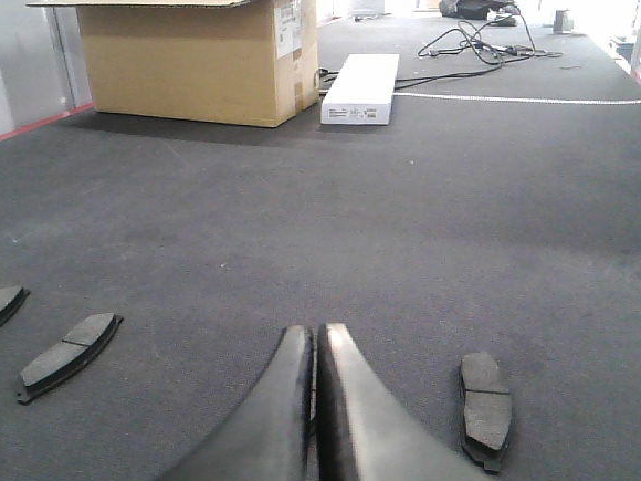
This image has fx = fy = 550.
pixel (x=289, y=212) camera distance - 74 cm
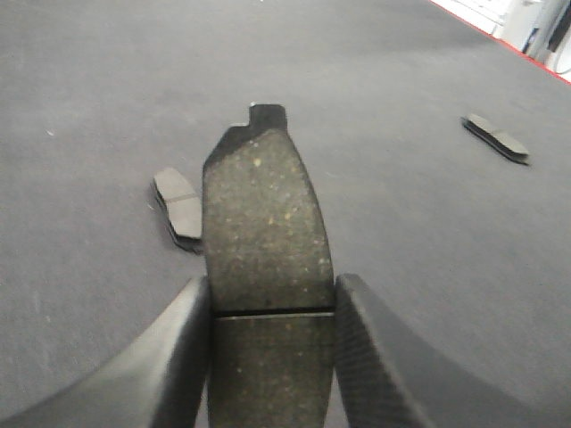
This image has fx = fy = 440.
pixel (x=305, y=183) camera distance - 13 cm
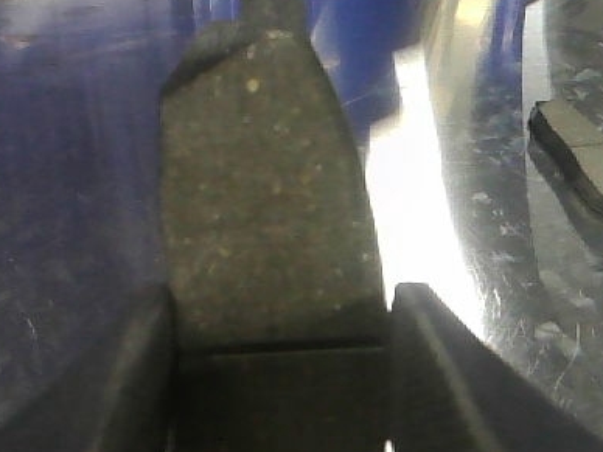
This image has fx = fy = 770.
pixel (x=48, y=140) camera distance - 43 cm
